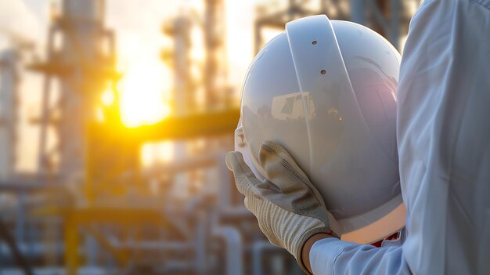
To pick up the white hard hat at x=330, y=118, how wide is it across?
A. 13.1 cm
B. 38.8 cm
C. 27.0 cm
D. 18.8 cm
D
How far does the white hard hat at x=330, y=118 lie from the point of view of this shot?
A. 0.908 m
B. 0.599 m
A
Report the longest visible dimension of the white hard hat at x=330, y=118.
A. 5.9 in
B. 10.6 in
B
